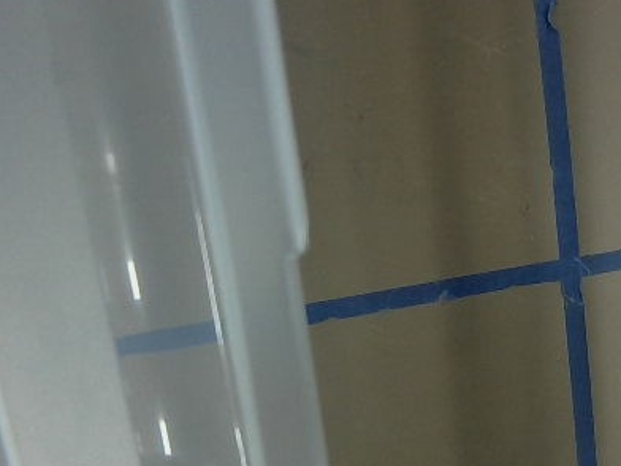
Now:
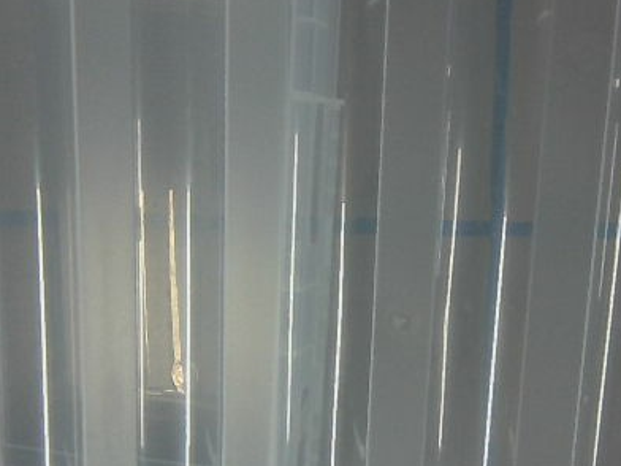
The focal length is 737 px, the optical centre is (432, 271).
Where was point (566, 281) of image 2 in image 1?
[178, 405]
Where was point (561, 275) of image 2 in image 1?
[169, 398]
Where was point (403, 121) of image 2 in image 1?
out of view
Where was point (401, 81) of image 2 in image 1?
out of view
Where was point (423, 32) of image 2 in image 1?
out of view
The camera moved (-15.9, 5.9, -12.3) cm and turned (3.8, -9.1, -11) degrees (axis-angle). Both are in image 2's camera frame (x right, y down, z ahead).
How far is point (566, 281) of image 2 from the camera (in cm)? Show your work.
In image 1: (178, 405)
Lens distortion: small
Without the rotation = (178, 405) rotated by (-3.8, 9.1, 11) degrees = (276, 410)
Disparity in x = 276 - 566 = -290 px
Pixels from centre = 276 - 432 = -156 px
Depth = (focal length × move right - pixels from centre × move ahead) / disparity = (737 × (-15.9) - (-156) × (-12.3)) / (-290) = (-11718.3 - 1918.8) / (-290) = -13637.1 / (-290) = 47.0 cm
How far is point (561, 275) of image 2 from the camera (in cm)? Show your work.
In image 1: (169, 398)
Lens distortion: small
Without the rotation = (169, 398) rotated by (-3.8, 9.1, 11) degrees = (269, 402)
Disparity in x = 269 - 561 = -292 px
Pixels from centre = 269 - 432 = -163 px
Depth = (focal length × move right - pixels from centre × move ahead) / disparity = (737 × (-15.9) - (-163) × (-12.3)) / (-292) = (-11718.3 - 2004.9) / (-292) = -13723.2 / (-292) = 47.0 cm
